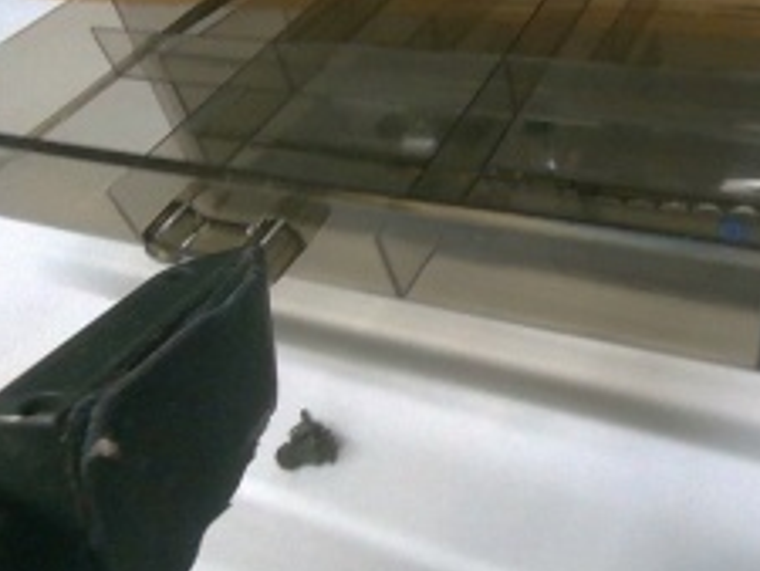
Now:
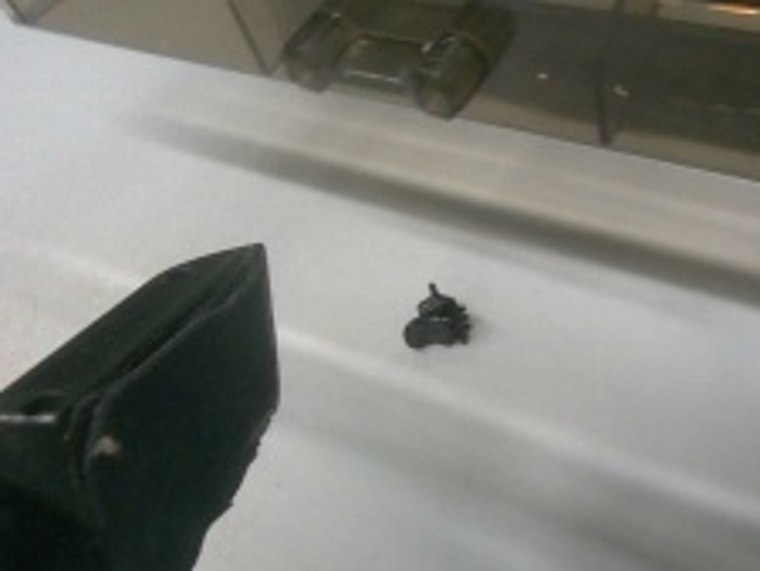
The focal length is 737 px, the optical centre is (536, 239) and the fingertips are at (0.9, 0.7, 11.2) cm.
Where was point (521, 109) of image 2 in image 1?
[339, 272]
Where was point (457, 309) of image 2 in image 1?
[325, 432]
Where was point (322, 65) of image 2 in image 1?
[174, 245]
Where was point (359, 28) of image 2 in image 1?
[206, 214]
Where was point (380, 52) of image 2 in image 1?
[221, 233]
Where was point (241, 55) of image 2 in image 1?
[123, 229]
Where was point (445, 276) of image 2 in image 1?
[317, 402]
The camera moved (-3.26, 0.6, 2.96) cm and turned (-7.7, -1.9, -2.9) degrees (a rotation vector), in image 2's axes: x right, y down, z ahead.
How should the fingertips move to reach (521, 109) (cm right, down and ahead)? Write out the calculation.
Same point in image 1: (339, 272)
Lens distortion: small
Without the rotation = (339, 272) rotated by (7.7, 1.9, 2.9) degrees = (365, 164)
Disparity in x = 365 − 521 = -156 px
Pixels from centre = 365 − 536 = -171 px
Depth = (focal length × move right − pixels from centre × move ahead) ÷ disparity = (737 × (-3.26) − (-171) × 2.96) ÷ (-156) = (-2402.62 − (-506.16)) ÷ (-156) = -1896.46 ÷ (-156) = 12.2 cm
Right of the camera = (x − centre x) × depth ÷ focal length = (521 − 536) × 12.2 ÷ 737 = -0.2 cm
Down from the camera = (y − centre y) × depth ÷ focal length = (109 − 239) × 12.2 ÷ 737 = -2.2 cm
Offset = (right, down, depth) − fingertips = (-0.2, -2.2, 12.2) − (0.9, 0.7, 11.2) = (-1.1, -2.9, 1.0) cm
Would the fingertips close on that exact spot? no
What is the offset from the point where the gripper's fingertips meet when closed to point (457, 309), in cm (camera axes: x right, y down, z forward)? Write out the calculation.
Same point in image 1: (325, 432)
Lens distortion: small
Without the rotation = (325, 432) rotated by (7.7, 1.9, 2.9) degrees = (349, 318)
Disparity in x = 349 − 457 = -108 px
Pixels from centre = 349 − 536 = -187 px
Depth = (focal length × move right − pixels from centre × move ahead) ÷ disparity = (737 × (-3.26) − (-187) × 2.96) ÷ (-108) = (-2402.62 − (-553.52)) ÷ (-108) = -1849.1 ÷ (-108) = 17.1 cm
Right of the camera = (x − centre x) × depth ÷ focal length = (457 − 536) × 17.1 ÷ 737 = -1.8 cm
Down from the camera = (y − centre y) × depth ÷ focal length = (309 − 239) × 17.1 ÷ 737 = 1.6 cm
Offset = (right, down, depth) − fingertips = (-1.8, 1.6, 17.1) − (0.9, 0.7, 11.2) = (-2.7, 0.9, 5.9) cm
Would the fingertips close on that exact spot? no
